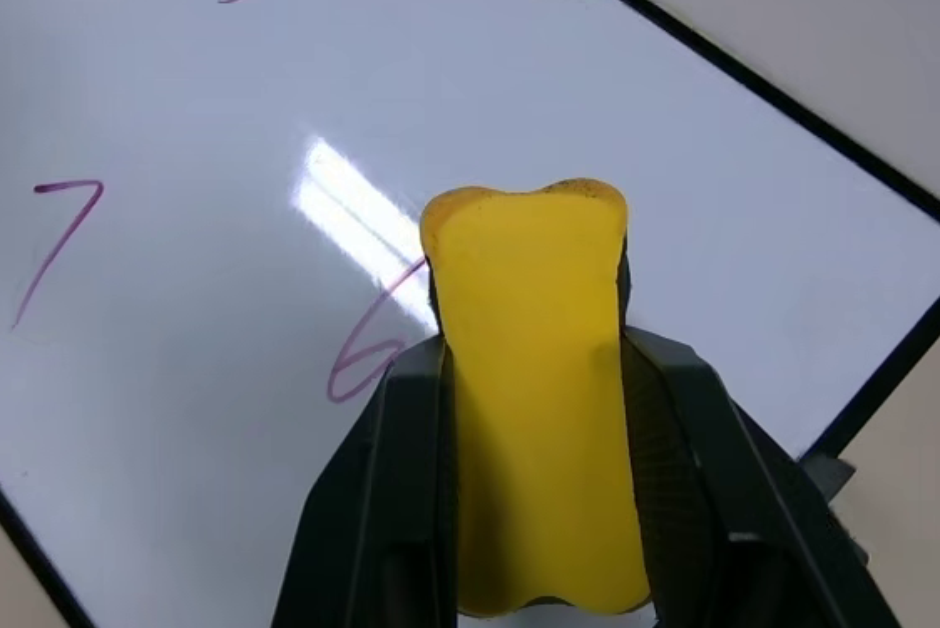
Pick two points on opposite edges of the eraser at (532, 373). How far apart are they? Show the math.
True size ≈ 6.0 cm
Endpoints: (521, 193), (546, 599)
Apparent size = √((546 − 521)² + (599 − 193)²) = 407 px
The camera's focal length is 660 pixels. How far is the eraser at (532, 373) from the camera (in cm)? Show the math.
Depth = focal length × true size ÷ apparent size = 660 × 6.0 ÷ 407 = 9.7 cm
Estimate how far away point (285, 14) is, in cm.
18.0
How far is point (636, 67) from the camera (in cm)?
16.6
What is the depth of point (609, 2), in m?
0.173
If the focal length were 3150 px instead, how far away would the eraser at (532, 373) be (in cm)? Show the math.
Depth = focal length × true size ÷ apparent size = 3150 × 6.0 ÷ 407 = 46.4 cm
